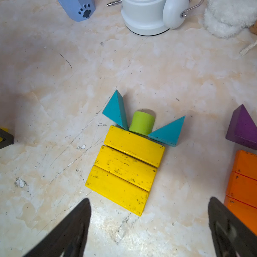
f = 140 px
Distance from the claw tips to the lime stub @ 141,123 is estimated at 13 centimeters.
